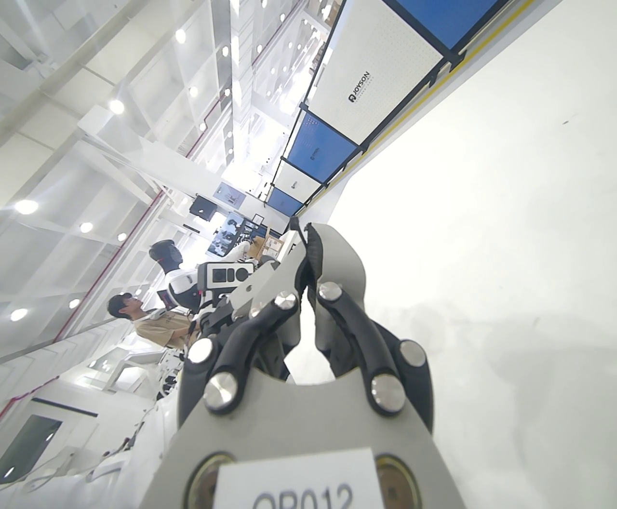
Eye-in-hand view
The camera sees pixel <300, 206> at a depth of 5.47 metres.
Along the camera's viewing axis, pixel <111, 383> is 4.48 metres out.
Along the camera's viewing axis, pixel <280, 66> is 5.67 metres out.
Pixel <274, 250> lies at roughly 1.80 metres from the camera.
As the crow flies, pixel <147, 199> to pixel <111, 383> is 4.31 metres.
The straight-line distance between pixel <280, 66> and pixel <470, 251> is 7.24 metres.
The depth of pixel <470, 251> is 0.21 metres.
